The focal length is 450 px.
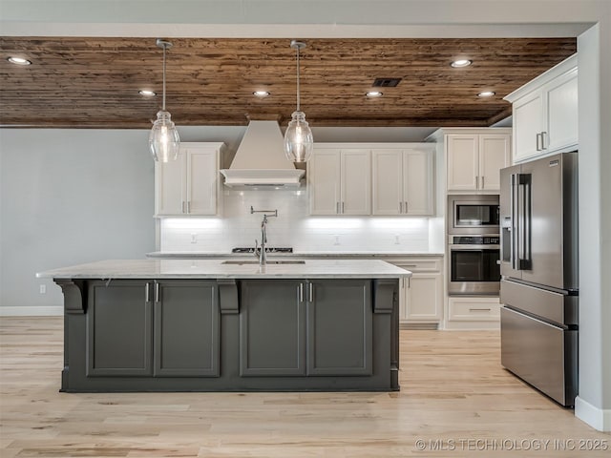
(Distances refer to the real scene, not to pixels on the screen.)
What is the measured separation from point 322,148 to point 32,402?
406cm

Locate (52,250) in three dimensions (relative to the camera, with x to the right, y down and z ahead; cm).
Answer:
(-348, 29, 620)

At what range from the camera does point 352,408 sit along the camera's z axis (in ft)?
10.0

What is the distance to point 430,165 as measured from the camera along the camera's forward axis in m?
5.82

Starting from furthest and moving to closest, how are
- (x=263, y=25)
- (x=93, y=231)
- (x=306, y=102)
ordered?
(x=93, y=231) → (x=306, y=102) → (x=263, y=25)

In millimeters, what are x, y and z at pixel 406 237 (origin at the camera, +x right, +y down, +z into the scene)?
(1383, 111, 6211)

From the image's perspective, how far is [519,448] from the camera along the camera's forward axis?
2.51 meters

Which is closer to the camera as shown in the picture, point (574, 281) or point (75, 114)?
point (574, 281)

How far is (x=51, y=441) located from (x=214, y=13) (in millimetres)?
2688

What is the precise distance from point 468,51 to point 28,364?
4675 mm

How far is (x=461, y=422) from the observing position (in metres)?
2.85

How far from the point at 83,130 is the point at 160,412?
4595mm

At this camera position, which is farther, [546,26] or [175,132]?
[175,132]

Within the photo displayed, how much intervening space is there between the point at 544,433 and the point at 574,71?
2355 mm

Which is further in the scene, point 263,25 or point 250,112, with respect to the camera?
point 250,112

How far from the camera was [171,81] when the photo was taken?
4465 millimetres

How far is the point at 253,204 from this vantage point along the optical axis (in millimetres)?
6176

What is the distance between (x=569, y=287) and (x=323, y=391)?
1.84m

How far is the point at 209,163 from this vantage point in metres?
5.74

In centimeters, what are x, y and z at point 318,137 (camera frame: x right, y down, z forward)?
(18, -126, 623)

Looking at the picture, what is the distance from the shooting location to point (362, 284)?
3.36m

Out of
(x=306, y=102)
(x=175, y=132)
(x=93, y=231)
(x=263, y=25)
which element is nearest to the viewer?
(x=263, y=25)

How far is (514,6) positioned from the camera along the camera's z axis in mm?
2748
